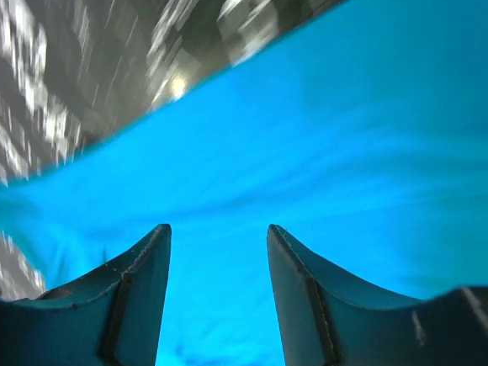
Prompt: What's the fingertip-to-target distance if the target is the blue cloth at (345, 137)? [millimetres] Leave out the unit.
Response: 94

